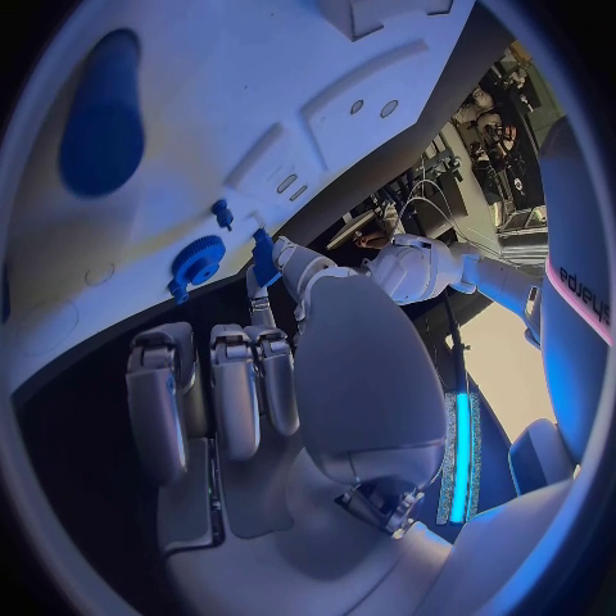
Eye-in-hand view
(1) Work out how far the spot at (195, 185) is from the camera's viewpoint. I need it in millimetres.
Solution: approximately 91 millimeters
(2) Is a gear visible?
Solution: yes
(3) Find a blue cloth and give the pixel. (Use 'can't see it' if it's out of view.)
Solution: can't see it
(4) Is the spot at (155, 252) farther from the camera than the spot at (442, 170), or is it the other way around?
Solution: the spot at (442, 170)
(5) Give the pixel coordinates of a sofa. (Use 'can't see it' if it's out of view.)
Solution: can't see it
